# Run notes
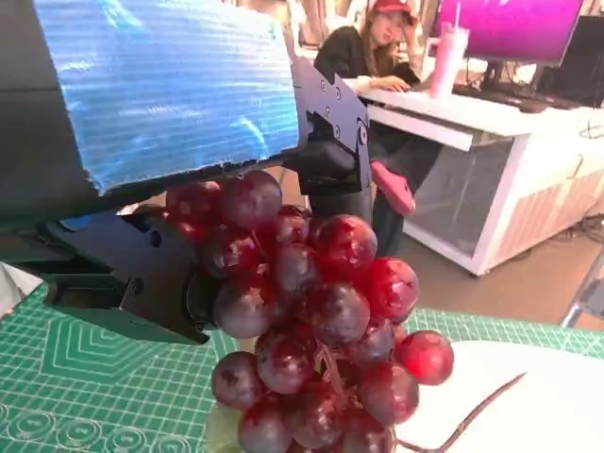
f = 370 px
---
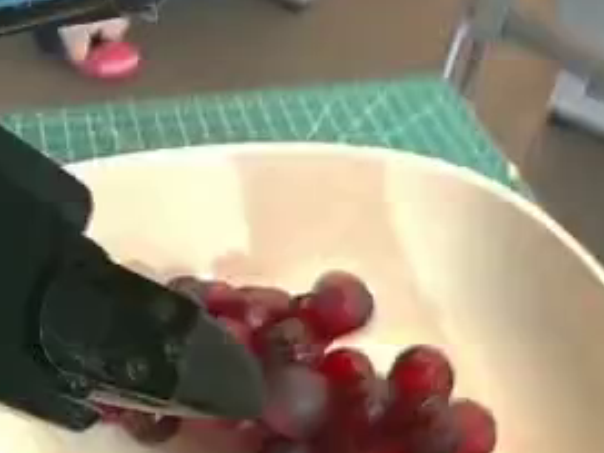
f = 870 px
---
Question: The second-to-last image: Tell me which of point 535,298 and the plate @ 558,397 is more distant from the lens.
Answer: Point 535,298.

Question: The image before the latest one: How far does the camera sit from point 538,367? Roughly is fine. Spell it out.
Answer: Twenty-eight centimetres.

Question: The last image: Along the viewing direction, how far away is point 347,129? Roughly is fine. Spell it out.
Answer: Forty-three centimetres.

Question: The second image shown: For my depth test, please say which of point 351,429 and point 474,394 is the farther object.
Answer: Point 474,394.

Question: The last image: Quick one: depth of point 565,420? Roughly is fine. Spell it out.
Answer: Twenty-nine centimetres.

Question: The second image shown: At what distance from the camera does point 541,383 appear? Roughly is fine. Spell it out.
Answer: Thirty centimetres.

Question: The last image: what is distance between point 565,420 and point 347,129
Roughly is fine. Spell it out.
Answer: Nineteen centimetres.

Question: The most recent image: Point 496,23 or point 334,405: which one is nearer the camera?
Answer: Point 334,405.

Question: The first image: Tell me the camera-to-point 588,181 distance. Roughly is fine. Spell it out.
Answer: Two hundred five centimetres.

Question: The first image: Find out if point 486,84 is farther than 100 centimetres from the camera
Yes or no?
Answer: Yes.

